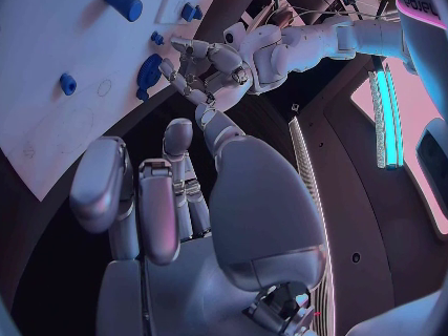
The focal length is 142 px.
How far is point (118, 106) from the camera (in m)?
0.217
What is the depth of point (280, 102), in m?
2.936
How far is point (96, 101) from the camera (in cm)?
15.7
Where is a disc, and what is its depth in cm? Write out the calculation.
Position in the image: (149, 71)
Endpoints: (142, 87), (159, 56)
Apparent span = √((159 − 142)² + (87 − 56)²) = 35 px
Real span ≈ 5.7 cm
Depth = focal length × real span / apparent span = 142 × 5.7 / 35 = 23.1 cm
